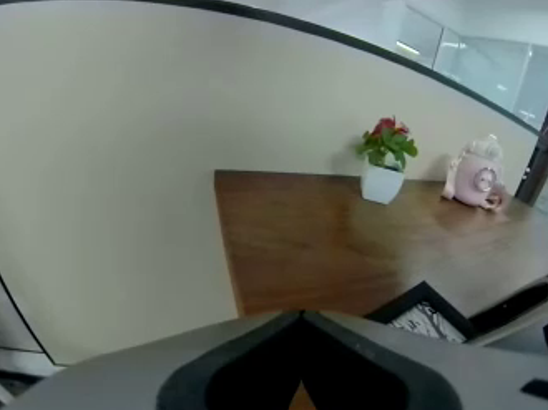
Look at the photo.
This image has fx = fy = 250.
Planning a pinch grasp on the plant at x=391, y=136: how wide is it in mm?
77 mm

Looking at this photo, what's the depth of the plant at x=391, y=136 in mm?
403 mm

how far is the pink bottle at x=475, y=171 from the plant at x=391, y=136 in real life
In mm, please.
274 mm

Could you estimate how far the pink bottle is from the camera in mm?
500 mm

